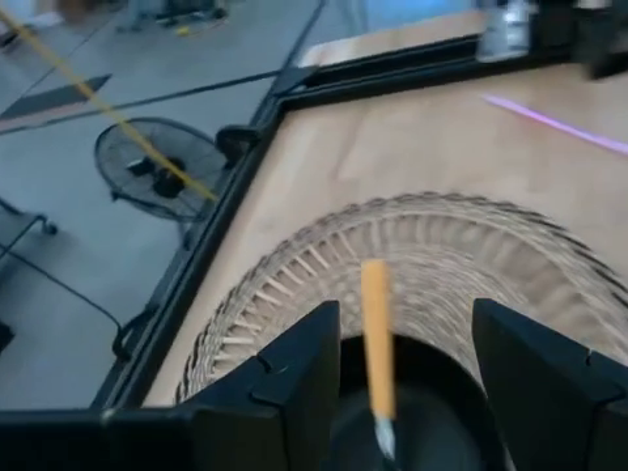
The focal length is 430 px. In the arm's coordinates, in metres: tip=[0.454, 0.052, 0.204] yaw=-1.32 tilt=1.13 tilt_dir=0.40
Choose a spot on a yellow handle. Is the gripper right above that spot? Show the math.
Yellow handle: pixel (374, 267)
Where the gripper would land: below the image
Error right in the image ≈ -0.041 m
Error up in the image ≈ 0.115 m
Image right, in the arm's axes = (cos(yaw), sin(yaw)) = (cos(-1.32), sin(-1.32)) = (0.248, -0.969)
Image up, in the arm's axes = (-sin(yaw), cos(yaw)) = (0.969, 0.248)
Move = error right · image right + error up · image up = -0.041 · (0.248, -0.969) + 0.115 · (0.969, 0.248) = (0.101, 0.068) m
Target = tip + move = (0.454, 0.052) + (0.101, 0.068) = (0.555, 0.120) m
Length of the move = √(0.101² + 0.068²) = 0.122 m
Lined up (within 0.02 m)? 0.122 ≥ 0.02, so no
